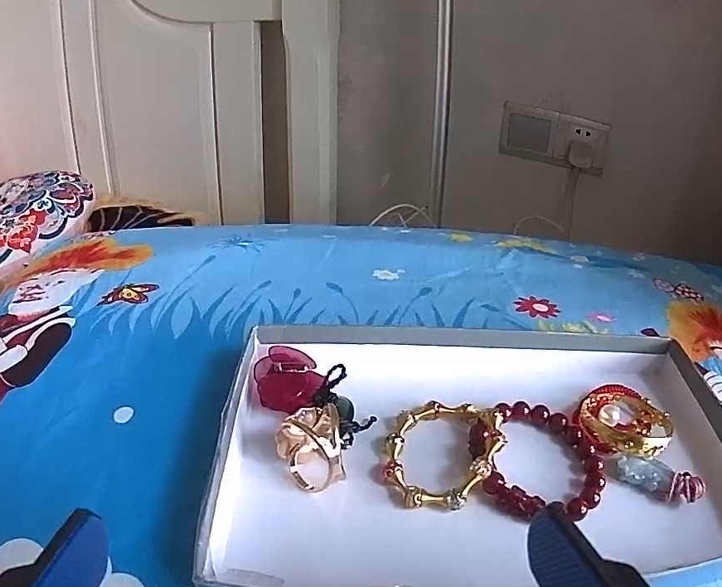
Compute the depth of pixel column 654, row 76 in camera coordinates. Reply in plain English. About 66.7 centimeters.
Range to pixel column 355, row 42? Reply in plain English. About 75.1 centimeters.
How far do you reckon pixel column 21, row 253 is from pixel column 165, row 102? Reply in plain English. Just about 39.1 centimeters.
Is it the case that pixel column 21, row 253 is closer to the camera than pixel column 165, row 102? yep
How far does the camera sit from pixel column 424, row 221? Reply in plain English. Around 78.4 centimeters.
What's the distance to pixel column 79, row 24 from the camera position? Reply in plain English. Estimated at 75.0 centimeters.
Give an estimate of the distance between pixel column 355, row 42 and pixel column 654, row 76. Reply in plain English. Roughly 47.8 centimeters in a straight line.
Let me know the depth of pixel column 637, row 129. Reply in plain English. The depth is 71.3 centimeters.
